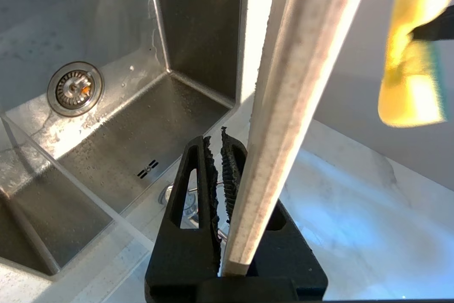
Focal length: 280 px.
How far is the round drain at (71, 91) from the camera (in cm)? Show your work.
Physical span ≈ 11.5 cm
Edges: (54, 109), (95, 68)
Span in pixels = √((95 − 54)² + (109 − 68)²) = 58 px
Depth = focal length × physical span ÷ span in pixels = 280 × 11.5 ÷ 58 = 55.5 cm
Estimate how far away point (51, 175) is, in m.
0.569
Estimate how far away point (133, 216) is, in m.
0.527
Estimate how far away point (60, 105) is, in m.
0.537
